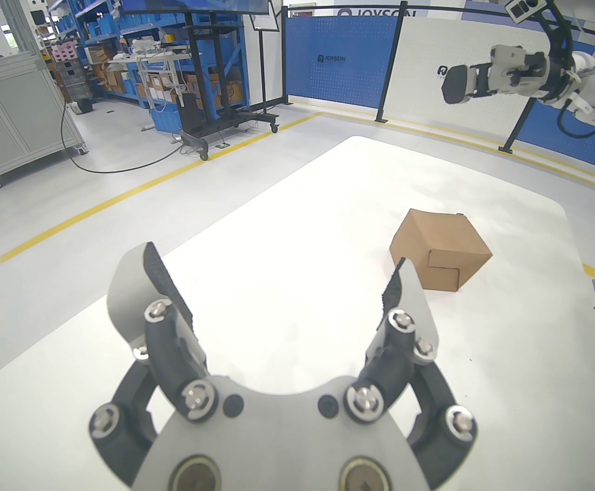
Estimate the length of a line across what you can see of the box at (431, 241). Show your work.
Real span: about 11.6 cm
Edge pixels: (405, 216), (469, 278)
Span in the image = sqrt((469 - 405)^2 + (278 - 216)^2) = 89 px
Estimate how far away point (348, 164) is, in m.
0.59
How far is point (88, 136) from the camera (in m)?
2.52
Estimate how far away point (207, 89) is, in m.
2.14
